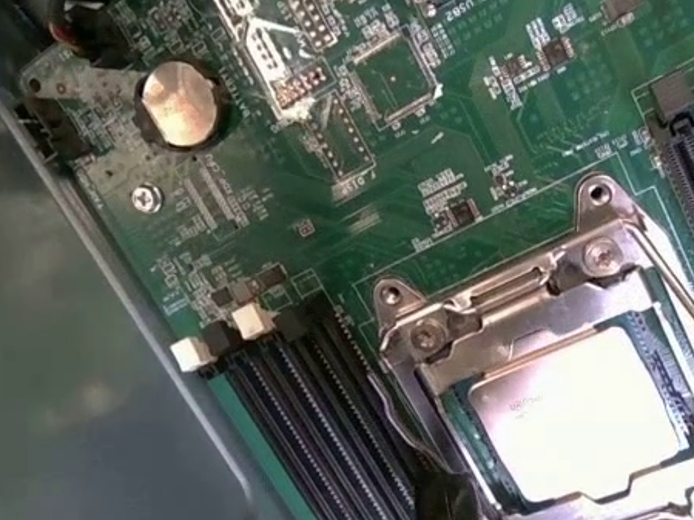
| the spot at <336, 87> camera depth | 15 cm |
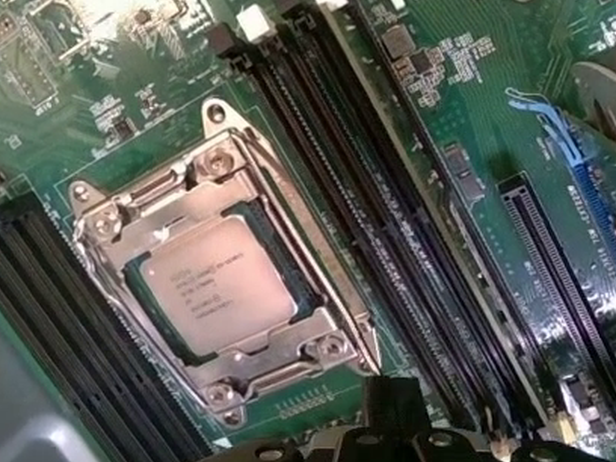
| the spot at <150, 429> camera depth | 23 cm |
